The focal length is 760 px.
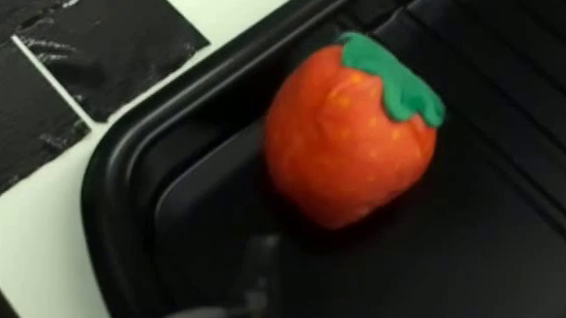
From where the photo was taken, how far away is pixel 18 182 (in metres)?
0.253

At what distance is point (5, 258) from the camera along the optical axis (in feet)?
0.794

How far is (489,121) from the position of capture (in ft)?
0.848

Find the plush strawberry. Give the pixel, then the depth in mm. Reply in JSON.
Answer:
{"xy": [348, 139], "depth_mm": 208}

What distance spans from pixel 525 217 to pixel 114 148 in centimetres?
13.2

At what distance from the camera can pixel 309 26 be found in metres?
0.248

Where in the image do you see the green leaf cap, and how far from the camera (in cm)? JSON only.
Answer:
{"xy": [398, 82], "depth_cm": 21.3}

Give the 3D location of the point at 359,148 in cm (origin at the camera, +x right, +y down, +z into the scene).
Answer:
(2.1, -0.3, 20.8)

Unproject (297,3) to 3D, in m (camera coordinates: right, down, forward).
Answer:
(0.005, -0.051, 0.251)

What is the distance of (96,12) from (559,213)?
17.8 cm

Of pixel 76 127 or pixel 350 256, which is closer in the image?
pixel 350 256

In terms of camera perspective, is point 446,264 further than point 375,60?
Yes

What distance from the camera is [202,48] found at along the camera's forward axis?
0.275 m

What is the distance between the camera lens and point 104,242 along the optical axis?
8.46 inches

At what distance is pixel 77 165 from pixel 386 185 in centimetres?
10.5

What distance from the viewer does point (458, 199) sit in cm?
24.6

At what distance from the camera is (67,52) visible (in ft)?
0.901

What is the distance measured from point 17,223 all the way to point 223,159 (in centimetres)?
6.8

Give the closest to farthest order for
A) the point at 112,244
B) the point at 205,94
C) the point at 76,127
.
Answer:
the point at 112,244 < the point at 205,94 < the point at 76,127
